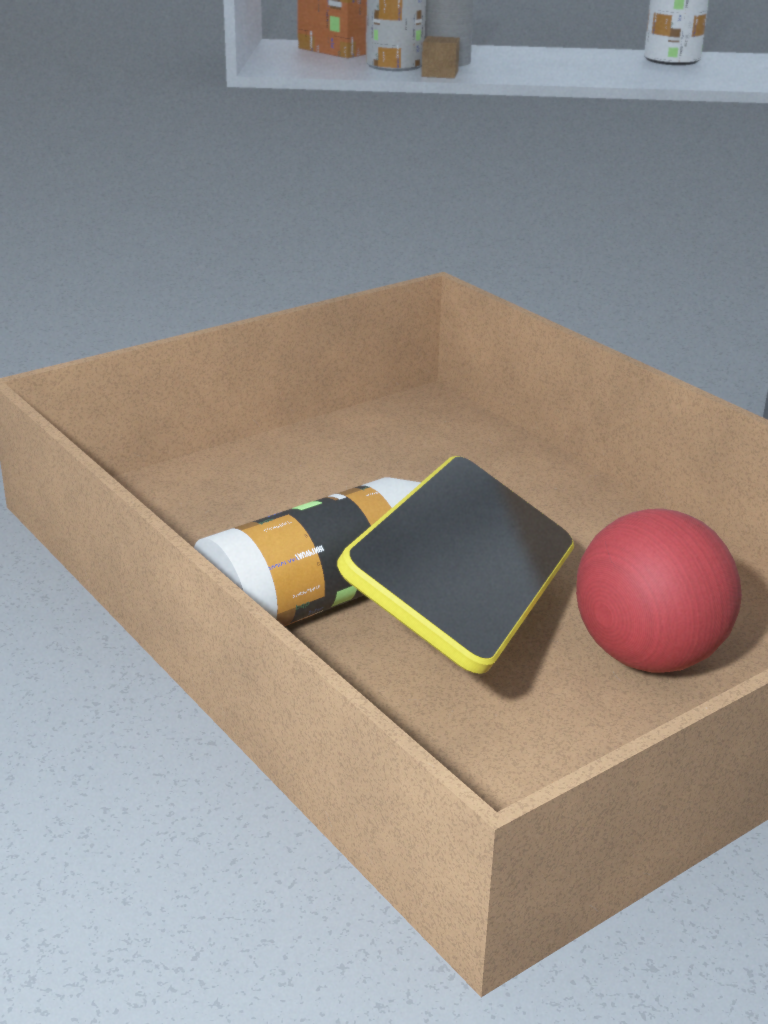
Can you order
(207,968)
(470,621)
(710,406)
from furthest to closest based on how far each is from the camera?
(710,406) > (470,621) > (207,968)

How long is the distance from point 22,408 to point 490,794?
0.304 metres

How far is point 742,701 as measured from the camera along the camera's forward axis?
0.463 meters

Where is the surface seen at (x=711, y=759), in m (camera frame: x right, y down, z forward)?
(0.116, 0.088, 0.468)

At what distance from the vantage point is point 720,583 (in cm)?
55.6

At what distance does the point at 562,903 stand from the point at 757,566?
28.2 cm

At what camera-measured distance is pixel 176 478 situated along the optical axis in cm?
74.2

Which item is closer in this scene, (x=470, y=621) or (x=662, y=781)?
(x=662, y=781)

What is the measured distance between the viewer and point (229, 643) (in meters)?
0.525

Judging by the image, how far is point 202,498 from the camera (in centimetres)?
72.3

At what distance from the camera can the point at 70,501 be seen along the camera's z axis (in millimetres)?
630

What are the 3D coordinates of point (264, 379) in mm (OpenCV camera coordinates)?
(-71, -78, 779)

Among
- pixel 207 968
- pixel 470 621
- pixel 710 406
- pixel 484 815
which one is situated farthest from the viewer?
pixel 710 406

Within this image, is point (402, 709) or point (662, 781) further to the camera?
point (402, 709)

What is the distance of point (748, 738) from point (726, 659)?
0.128 meters

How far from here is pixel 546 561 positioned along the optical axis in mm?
615

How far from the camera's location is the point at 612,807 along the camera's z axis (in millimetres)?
440

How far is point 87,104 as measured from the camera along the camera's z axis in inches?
60.07

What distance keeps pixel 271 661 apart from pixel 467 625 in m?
0.085

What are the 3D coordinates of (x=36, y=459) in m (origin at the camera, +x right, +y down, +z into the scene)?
(-0.172, -0.026, 0.653)

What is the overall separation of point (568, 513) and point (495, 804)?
0.237 metres

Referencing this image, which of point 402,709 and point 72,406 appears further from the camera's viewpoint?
point 72,406

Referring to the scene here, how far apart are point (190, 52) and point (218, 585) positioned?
145.3cm
